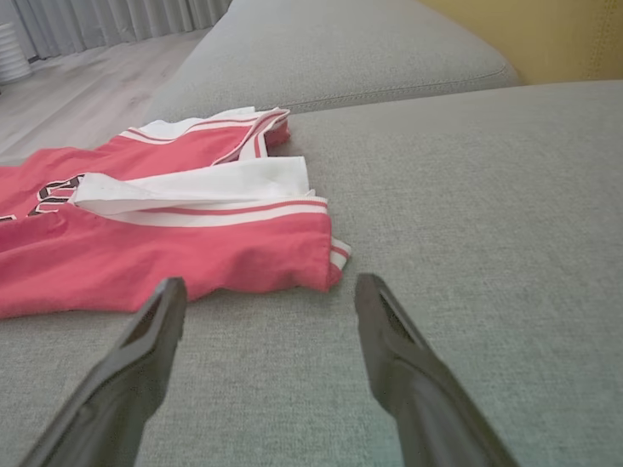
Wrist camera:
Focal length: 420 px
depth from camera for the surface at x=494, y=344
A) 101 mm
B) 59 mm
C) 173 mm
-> C
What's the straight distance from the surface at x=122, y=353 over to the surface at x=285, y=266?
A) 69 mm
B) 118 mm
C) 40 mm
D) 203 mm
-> B
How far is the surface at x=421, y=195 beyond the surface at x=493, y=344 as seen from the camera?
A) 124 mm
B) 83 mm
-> B
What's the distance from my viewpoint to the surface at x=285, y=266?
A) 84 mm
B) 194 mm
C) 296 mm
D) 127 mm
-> B
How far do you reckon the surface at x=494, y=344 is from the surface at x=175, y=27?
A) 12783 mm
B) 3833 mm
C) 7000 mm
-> B
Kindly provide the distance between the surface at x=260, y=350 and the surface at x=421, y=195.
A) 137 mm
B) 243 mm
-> A
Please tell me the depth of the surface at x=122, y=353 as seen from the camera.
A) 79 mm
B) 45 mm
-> A
